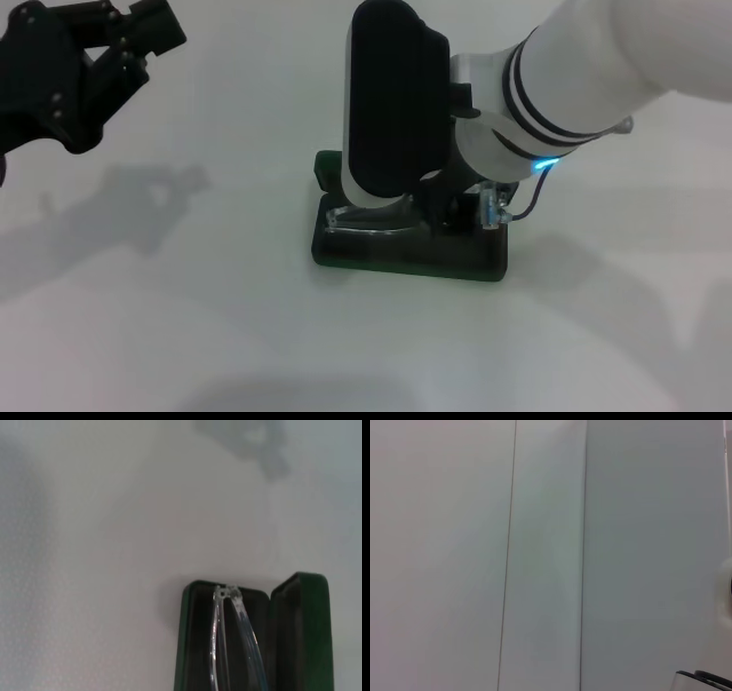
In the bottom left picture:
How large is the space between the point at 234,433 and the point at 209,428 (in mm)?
26

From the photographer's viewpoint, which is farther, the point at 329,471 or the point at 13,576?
the point at 329,471

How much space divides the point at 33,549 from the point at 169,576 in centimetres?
9.8

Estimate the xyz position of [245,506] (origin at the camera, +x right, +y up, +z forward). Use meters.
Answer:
(0.054, 0.045, 0.308)

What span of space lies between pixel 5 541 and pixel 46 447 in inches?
3.08

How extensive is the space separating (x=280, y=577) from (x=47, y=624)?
0.191 metres

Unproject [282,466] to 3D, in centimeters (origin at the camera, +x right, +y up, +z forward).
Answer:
(9.6, 8.8, 33.8)

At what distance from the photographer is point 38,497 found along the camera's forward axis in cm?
24.6

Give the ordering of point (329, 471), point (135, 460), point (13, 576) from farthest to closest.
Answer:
point (329, 471)
point (135, 460)
point (13, 576)

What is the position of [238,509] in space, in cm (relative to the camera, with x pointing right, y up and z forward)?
(4.8, 4.1, 30.5)

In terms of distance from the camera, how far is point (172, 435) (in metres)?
0.300

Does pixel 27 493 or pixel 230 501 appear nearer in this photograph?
pixel 27 493

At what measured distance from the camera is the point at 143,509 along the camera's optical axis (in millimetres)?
272

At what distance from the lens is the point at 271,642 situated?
250 mm

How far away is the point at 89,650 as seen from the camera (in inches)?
9.02

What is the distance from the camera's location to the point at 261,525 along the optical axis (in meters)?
0.309

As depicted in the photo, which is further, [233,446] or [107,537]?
[233,446]

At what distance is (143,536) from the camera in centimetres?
26.5

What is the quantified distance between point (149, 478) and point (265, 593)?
0.132 metres

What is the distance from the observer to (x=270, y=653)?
0.811ft

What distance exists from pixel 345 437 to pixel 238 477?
6.18 inches

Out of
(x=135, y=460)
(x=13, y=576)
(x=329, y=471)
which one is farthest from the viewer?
(x=329, y=471)

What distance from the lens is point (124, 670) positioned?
23.3 centimetres
